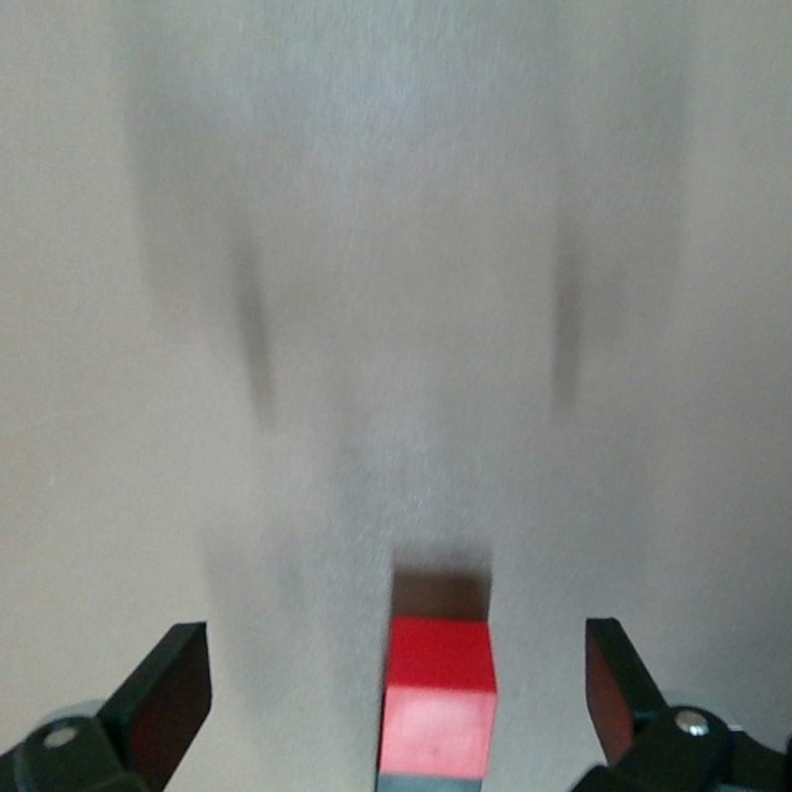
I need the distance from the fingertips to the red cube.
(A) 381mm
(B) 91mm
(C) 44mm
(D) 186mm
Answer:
C
